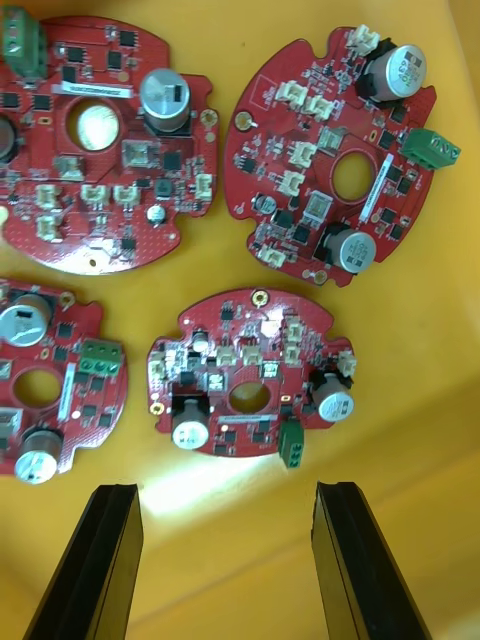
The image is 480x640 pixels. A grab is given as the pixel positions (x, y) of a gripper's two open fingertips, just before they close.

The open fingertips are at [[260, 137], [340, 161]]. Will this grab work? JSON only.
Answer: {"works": true}

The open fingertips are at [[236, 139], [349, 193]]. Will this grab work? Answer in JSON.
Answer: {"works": true}

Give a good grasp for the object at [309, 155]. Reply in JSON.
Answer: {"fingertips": [[262, 153], [327, 183]]}

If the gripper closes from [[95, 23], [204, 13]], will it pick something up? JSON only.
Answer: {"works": false, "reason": "misses"}

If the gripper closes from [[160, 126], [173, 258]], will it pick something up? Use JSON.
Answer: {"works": false, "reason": "finger_hits_object"}

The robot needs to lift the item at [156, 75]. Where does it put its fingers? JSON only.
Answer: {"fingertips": [[111, 116], [217, 103]]}

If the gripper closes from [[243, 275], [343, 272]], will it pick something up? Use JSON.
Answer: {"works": false, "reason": "finger_hits_object"}

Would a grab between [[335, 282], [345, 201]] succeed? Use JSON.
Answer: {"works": true}

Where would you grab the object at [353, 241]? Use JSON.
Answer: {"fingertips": [[320, 289], [360, 197]]}

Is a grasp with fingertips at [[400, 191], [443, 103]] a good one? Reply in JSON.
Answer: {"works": true}

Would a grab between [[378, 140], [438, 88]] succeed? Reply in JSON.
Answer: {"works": false, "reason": "slips"}

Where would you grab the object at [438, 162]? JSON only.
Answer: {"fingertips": [[403, 187], [445, 111]]}

